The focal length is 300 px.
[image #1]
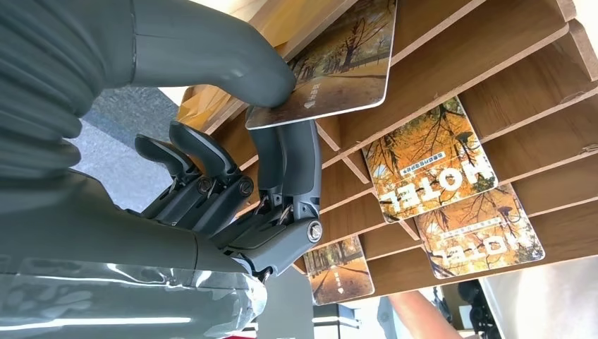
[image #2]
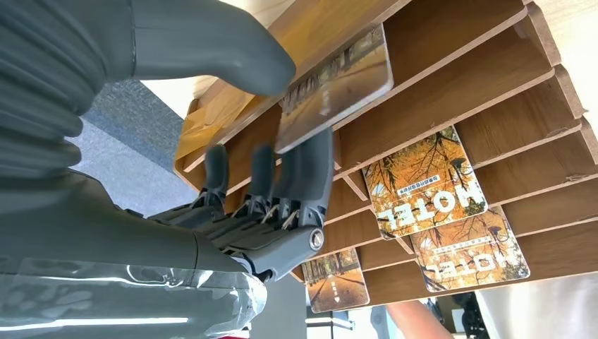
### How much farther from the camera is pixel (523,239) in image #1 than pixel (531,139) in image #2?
31mm

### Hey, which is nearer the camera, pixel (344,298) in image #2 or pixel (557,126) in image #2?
pixel (557,126) in image #2

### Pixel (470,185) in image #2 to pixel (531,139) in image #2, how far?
33mm

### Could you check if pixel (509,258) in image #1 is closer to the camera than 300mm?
yes

